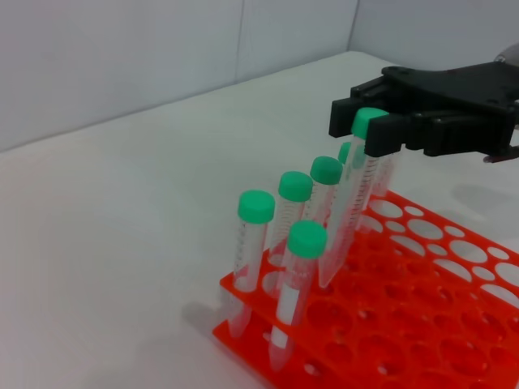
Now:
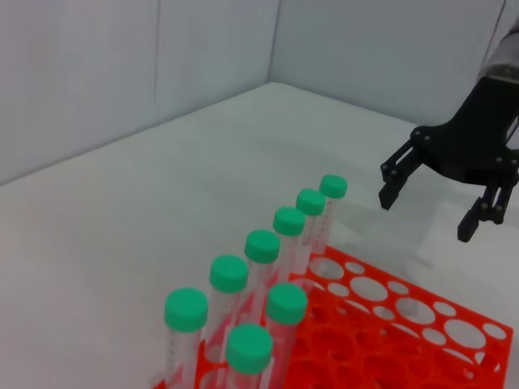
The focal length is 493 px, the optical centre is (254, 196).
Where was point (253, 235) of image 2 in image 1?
[319, 159]
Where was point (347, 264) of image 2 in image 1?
[406, 207]
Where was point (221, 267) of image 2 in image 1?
[288, 179]
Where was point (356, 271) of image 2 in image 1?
[415, 214]
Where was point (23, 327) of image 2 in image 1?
[117, 232]
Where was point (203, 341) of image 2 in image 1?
[268, 249]
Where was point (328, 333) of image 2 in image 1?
[381, 260]
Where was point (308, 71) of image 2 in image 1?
[389, 41]
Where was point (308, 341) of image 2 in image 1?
[361, 263]
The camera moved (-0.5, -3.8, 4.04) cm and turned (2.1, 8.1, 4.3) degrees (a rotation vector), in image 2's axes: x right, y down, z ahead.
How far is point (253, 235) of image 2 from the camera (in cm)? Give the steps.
Same point in image 1: (319, 159)
Lens distortion: small
Corrected for the turn = (319, 159) rotated by (-2.1, -8.1, -4.3) degrees = (247, 175)
Disparity in y = 175 − 235 = -60 px
Pixels from centre = 175 − 196 = -21 px
Depth = (focal length × move down − pixels from centre × move ahead) ÷ disparity = (493 × (-3.8) − (-21) × 4.04) ÷ (-60) = (-1873.4 − (-84.84)) ÷ (-60) = -1788.56 ÷ (-60) = 29.8 cm
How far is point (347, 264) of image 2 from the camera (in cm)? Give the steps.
Same point in image 1: (406, 207)
Lens distortion: small
Corrected for the turn = (406, 207) rotated by (-2.1, -8.1, -4.3) degrees = (334, 216)
Disparity in y = 216 − 264 = -48 px
Pixels from centre = 216 − 196 = 20 px
Depth = (focal length × move down − pixels from centre × move ahead) ÷ disparity = (493 × (-3.8) − 20 × 4.04) ÷ (-48) = (-1873.4 − 80.8) ÷ (-48) = -1954.2 ÷ (-48) = 40.7 cm
